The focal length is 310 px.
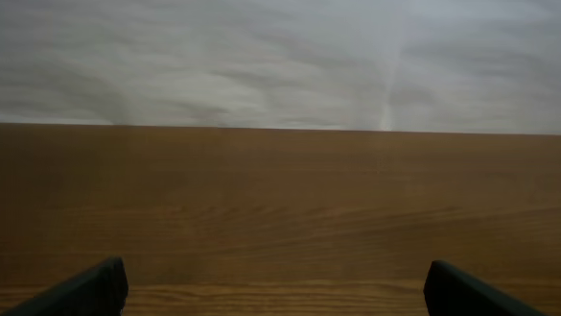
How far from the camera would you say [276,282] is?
309 millimetres

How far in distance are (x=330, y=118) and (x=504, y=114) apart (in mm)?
376

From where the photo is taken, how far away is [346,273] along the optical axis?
32.5 cm

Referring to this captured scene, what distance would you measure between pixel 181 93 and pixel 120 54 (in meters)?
0.13

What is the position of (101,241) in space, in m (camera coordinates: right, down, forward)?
(-0.206, 0.096, 0.347)

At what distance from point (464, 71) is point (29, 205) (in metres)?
0.77

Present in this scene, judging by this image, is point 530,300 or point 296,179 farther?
point 296,179

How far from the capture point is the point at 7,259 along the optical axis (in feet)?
1.04

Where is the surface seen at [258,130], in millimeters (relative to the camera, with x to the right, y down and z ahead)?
(-46, -57, 644)

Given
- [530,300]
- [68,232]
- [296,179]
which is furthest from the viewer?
[296,179]

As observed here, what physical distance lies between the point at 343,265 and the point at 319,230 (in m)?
0.06

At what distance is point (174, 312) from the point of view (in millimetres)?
274

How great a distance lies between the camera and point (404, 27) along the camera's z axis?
0.58 meters

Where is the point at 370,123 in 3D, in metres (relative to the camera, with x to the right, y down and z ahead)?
(0.190, -0.073, 0.663)

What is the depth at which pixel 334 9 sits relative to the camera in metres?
0.55

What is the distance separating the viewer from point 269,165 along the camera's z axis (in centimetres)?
51.5

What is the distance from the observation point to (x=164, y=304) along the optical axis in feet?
0.92

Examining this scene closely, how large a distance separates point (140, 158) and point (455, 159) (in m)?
0.55

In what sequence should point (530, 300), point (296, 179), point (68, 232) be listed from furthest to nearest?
1. point (296, 179)
2. point (68, 232)
3. point (530, 300)

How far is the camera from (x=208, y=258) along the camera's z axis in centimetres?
33.3

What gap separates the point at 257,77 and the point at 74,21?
0.34 metres

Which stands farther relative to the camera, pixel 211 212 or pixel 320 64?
pixel 320 64

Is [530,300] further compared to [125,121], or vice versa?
[125,121]
